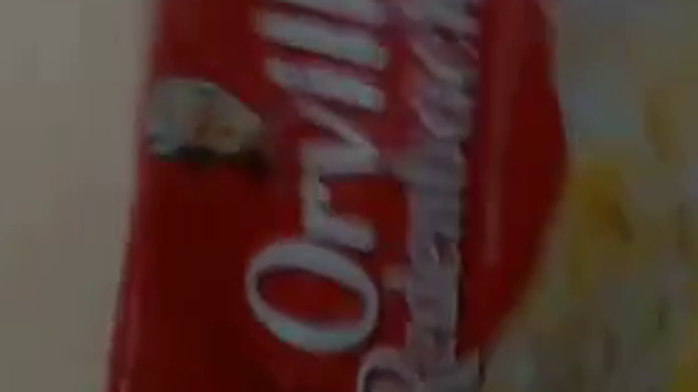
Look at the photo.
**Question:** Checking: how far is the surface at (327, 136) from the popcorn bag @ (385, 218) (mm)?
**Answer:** 12mm

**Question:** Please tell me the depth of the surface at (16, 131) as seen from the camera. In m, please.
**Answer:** 0.104m

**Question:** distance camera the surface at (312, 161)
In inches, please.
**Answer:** 3.8in

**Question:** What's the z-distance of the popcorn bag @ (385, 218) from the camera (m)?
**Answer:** 0.096m

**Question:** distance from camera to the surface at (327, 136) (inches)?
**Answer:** 3.8in

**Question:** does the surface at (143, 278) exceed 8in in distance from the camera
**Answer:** no

